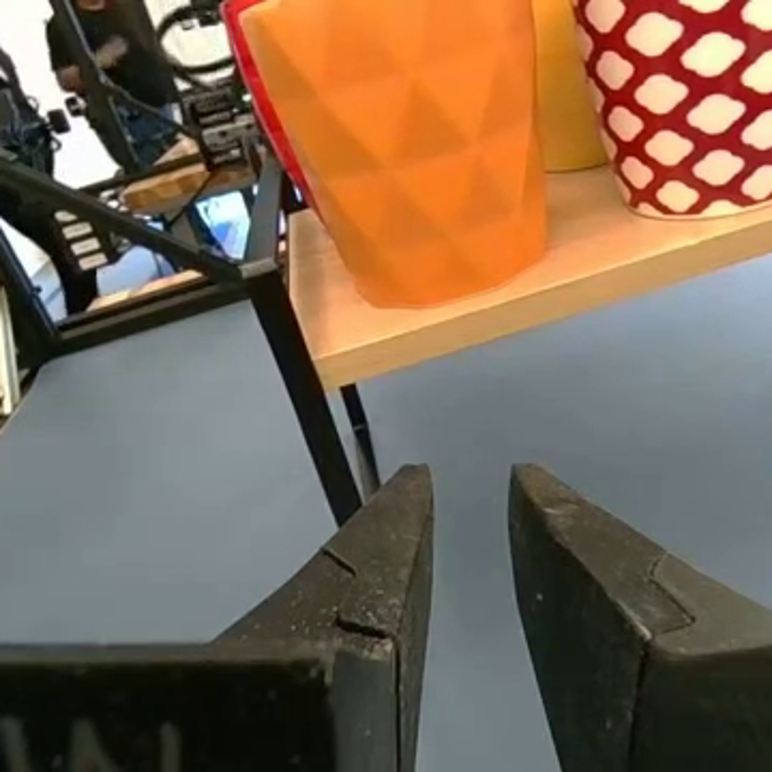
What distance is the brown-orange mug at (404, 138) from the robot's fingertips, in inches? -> About 4.7in
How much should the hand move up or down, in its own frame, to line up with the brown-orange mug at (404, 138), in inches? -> Up by 2.1in
